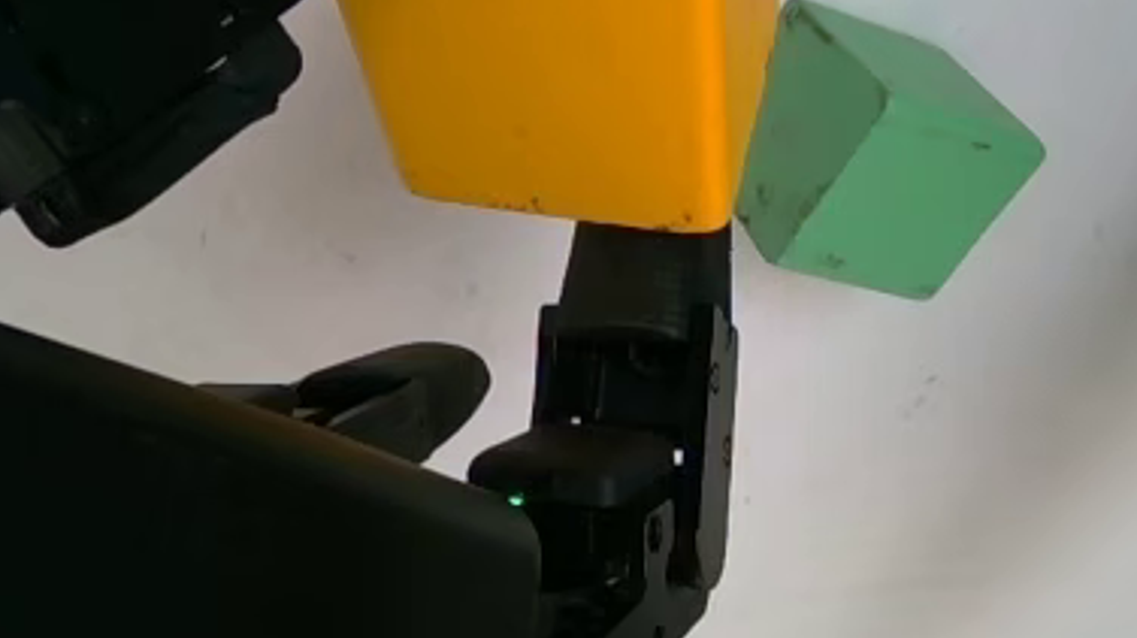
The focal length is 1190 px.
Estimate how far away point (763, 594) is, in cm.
44.4
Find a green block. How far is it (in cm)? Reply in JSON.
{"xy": [884, 155], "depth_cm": 25.3}
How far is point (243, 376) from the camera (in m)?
0.319
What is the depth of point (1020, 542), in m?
0.460
